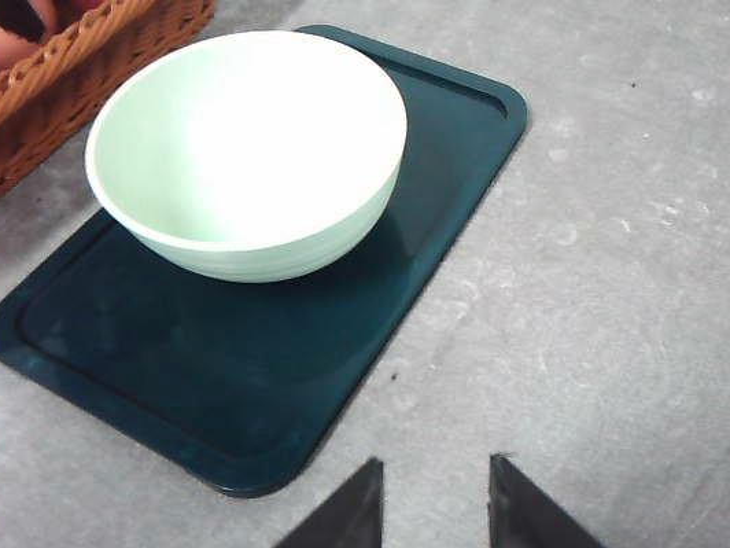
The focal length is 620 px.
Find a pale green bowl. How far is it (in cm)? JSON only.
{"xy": [246, 138], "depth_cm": 31.3}
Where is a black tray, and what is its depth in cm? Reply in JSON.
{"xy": [260, 386], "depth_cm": 26.7}
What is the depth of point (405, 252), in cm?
30.6
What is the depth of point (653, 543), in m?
0.240
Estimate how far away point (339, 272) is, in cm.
30.0
